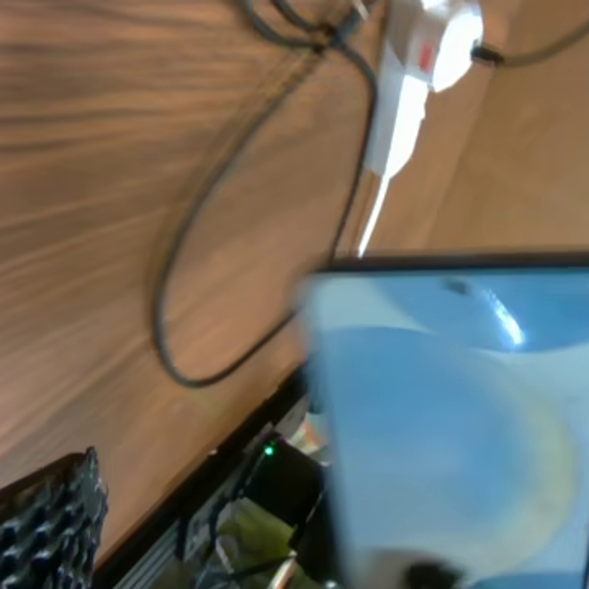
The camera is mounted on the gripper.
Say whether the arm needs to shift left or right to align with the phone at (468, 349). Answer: Right
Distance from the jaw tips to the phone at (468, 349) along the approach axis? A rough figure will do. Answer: About 3 cm
